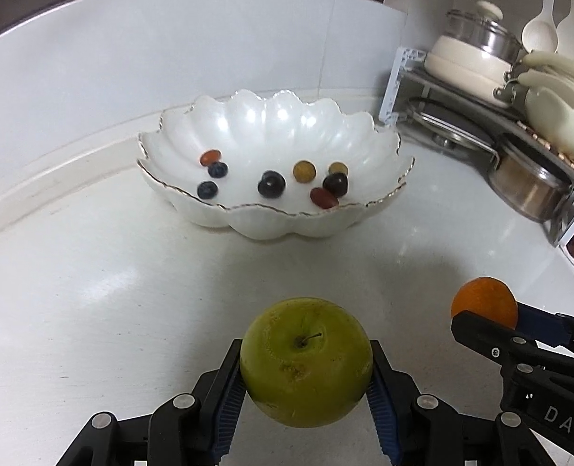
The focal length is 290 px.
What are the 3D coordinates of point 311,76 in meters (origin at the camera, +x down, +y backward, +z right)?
(-0.265, -0.438, 0.037)

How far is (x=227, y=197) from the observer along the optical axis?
29.7cm

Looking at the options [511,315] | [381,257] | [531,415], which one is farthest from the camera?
[381,257]

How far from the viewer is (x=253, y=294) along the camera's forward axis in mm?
224

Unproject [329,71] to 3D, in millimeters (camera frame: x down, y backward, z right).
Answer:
(-283, -448, 68)

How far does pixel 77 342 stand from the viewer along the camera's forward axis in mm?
175

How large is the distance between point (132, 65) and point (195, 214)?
0.780ft

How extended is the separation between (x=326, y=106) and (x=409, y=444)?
40.5 centimetres

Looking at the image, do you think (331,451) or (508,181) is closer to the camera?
(331,451)

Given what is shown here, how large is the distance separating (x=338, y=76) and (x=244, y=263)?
1.308 ft

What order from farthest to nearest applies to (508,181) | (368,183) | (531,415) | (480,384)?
(508,181), (368,183), (480,384), (531,415)

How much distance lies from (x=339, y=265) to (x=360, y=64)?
0.416 m

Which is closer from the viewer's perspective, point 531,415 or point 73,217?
point 531,415

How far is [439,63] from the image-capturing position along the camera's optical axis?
1.238 feet

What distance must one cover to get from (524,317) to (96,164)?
46.1cm

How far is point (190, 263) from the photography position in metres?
0.242

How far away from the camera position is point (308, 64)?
1.370 ft

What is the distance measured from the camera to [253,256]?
253 mm

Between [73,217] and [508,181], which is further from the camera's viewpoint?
[508,181]

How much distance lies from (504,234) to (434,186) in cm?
12.3

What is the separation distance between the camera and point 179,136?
0.323m

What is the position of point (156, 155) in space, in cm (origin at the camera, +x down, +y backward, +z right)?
(-8.5, -27.8, -13.7)

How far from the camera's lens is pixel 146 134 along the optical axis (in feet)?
0.889
